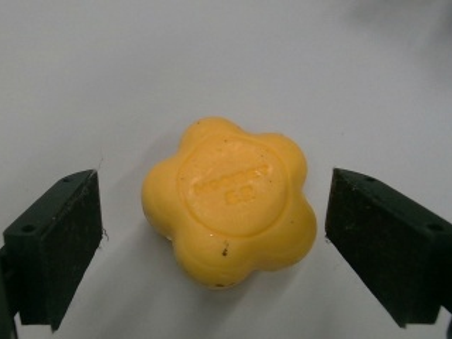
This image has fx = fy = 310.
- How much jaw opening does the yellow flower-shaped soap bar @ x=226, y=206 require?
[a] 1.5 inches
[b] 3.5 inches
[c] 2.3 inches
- c
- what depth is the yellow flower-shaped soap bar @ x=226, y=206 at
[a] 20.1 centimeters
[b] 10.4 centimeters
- b
